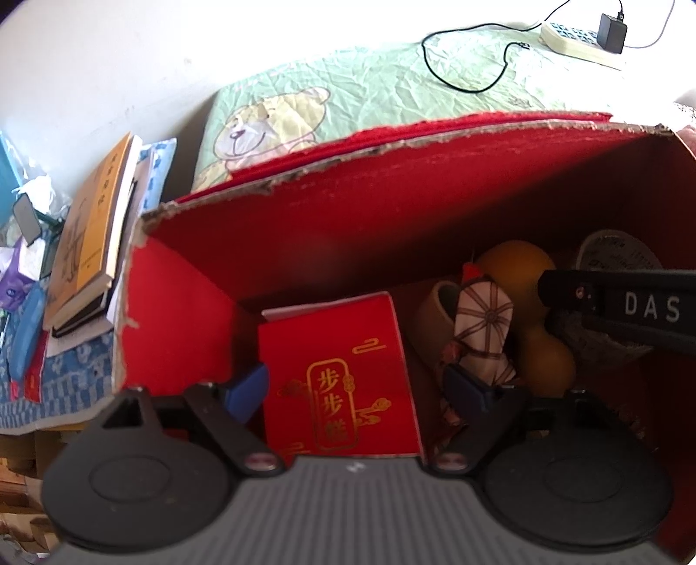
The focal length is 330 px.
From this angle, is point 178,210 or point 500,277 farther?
point 500,277

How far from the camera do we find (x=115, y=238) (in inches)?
11.03

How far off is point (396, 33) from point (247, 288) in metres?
0.481

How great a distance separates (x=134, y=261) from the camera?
11.3 cm

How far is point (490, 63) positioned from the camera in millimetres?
344

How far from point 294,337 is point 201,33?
1.582ft

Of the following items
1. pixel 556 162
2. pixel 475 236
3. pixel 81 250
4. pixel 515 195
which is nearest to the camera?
pixel 556 162

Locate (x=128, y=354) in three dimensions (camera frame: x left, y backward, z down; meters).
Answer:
(0.088, -0.099, 0.025)

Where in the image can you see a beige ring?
(435, 313)

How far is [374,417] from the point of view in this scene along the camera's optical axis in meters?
0.149

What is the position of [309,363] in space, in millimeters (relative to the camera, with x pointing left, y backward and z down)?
(27, -167, 40)

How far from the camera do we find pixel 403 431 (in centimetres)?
14.4

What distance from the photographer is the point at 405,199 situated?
0.145m

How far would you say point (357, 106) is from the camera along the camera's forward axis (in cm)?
32.9

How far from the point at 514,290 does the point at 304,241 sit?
11.4cm

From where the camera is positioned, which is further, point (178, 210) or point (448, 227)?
point (448, 227)

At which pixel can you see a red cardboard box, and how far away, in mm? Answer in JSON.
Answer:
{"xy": [391, 208], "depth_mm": 149}

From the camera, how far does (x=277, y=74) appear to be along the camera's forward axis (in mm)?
403

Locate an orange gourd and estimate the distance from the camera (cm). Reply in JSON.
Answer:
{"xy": [522, 313], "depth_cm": 16.3}

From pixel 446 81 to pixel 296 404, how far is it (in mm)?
389
